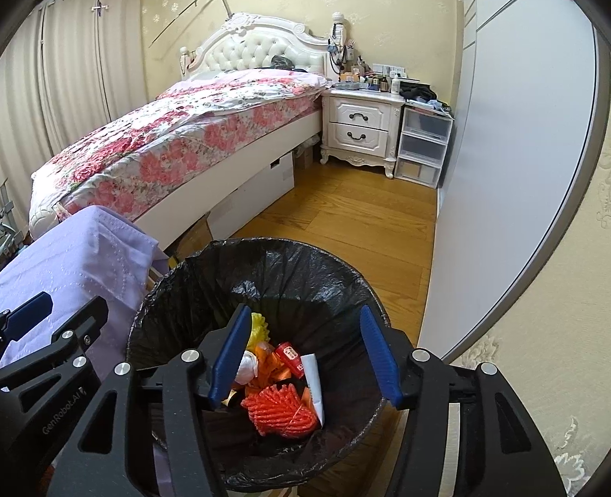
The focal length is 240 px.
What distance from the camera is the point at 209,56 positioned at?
1.76 meters

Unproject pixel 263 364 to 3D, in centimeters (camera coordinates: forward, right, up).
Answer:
(25.9, -4.9, -13.6)

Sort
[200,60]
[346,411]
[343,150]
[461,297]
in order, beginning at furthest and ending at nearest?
[200,60]
[343,150]
[461,297]
[346,411]

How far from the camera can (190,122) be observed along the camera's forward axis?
70.3 centimetres

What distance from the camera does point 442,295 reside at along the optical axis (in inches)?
25.18

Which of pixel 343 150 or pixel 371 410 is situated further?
pixel 343 150

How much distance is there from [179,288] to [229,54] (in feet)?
7.99

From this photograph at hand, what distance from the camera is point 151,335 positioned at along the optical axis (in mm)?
224

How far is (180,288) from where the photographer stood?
0.27 metres

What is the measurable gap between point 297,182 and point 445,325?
125.7cm

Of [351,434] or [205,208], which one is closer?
[351,434]

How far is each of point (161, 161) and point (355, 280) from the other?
2.310 ft

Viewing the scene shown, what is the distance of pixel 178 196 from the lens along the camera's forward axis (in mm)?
753

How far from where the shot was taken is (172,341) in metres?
0.26

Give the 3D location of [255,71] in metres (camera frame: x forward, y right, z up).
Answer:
(1.406, -0.370, 1.300)

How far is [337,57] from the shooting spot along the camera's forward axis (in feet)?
4.62

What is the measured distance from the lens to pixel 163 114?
2.292 feet

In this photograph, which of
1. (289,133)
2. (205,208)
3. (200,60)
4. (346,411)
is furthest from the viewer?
(200,60)

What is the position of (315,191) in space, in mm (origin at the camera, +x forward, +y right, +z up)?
(1446, 61, 347)

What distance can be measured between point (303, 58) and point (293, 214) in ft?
4.49

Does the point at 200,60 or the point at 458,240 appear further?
the point at 200,60

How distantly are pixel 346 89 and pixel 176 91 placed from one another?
1575 mm

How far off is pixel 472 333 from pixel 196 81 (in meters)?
2.47
